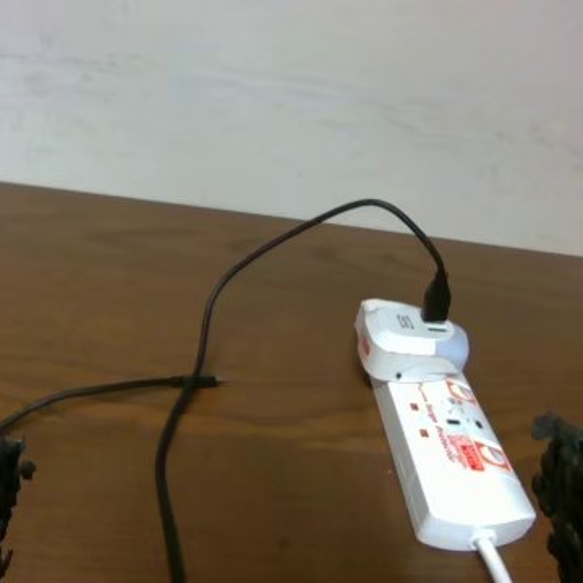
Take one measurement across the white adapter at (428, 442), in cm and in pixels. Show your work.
Real span ≈ 6.2 cm
Endpoints: (393, 454), (488, 423)
Apparent span = √((488 - 393)² + (454 - 423)²) = 100 px
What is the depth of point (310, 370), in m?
0.38
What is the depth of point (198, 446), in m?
0.31
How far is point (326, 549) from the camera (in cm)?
26.0
